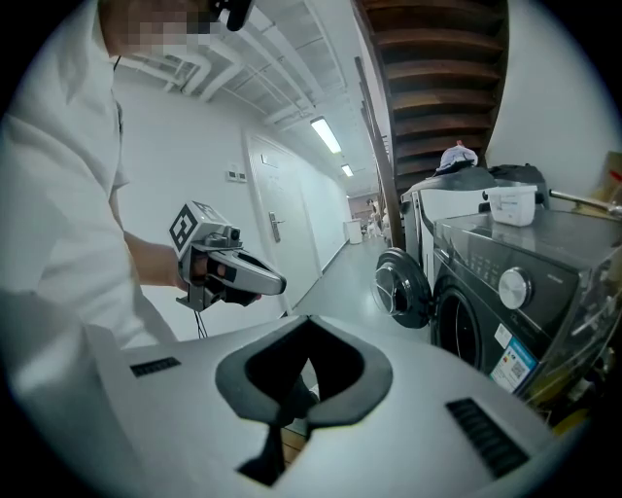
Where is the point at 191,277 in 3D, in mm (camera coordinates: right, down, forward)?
(-155, 40, 159)

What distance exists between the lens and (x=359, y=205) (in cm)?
423.5

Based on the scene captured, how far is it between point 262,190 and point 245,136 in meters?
0.622

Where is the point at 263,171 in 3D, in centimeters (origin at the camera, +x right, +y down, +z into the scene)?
(-53.6, -86.0, 152.1)

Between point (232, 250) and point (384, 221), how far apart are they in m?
2.470

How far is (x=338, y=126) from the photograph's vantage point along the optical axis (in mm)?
2306

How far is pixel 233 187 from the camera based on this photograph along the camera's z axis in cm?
114.0

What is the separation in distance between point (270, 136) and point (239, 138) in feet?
2.152

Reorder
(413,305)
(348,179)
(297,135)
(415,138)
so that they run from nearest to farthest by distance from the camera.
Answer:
(413,305)
(415,138)
(297,135)
(348,179)

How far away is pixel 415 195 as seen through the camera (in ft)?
2.836

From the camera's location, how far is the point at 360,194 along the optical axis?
13.427ft

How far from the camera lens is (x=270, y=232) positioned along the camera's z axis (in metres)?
1.507

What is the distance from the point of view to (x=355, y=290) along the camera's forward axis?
184.2cm

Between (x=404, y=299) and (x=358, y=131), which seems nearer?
(x=404, y=299)

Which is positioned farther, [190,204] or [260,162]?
[260,162]

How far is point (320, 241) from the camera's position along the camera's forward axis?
2710 mm

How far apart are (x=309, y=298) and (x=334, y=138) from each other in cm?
258.0
